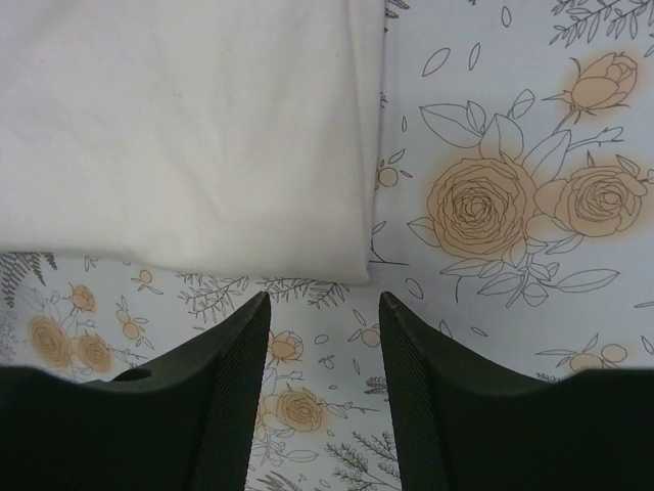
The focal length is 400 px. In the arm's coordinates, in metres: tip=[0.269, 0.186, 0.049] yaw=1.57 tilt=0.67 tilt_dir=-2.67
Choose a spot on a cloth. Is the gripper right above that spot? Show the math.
Cloth: at (196, 135)
Spot straight below the gripper: (349, 274)
Error right in the image: about -0.067 m
Error up in the image: about 0.059 m
Image right, in the arm's axes = (cos(yaw), sin(yaw)) = (cos(1.57), sin(1.57)) = (0.001, 1.000)
Image up, in the arm's axes = (-sin(yaw), cos(yaw)) = (-1.000, 0.001)
Move = error right * image right + error up * image up = -0.067 * (0.001, 1.000) + 0.059 * (-1.000, 0.001) = (-0.059, -0.067) m
New position = tip + move = (0.269, 0.186) + (-0.059, -0.067) = (0.210, 0.119) m
Distance to move = sqrt((-0.059)^2 + (-0.067)^2) = 0.089 m
Lined up (within 0.02 m)? 0.089 >= 0.02, so no
